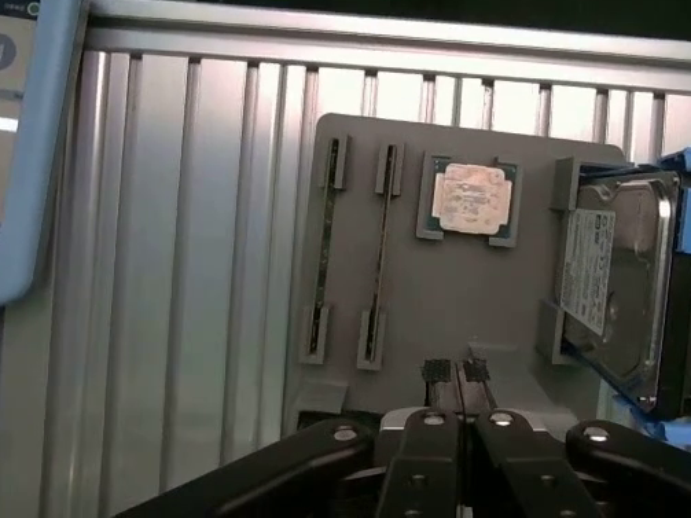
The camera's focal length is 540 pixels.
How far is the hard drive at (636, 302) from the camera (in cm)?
24.1
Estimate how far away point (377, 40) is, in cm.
36.9
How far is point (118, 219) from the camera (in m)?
0.361
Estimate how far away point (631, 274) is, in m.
0.240
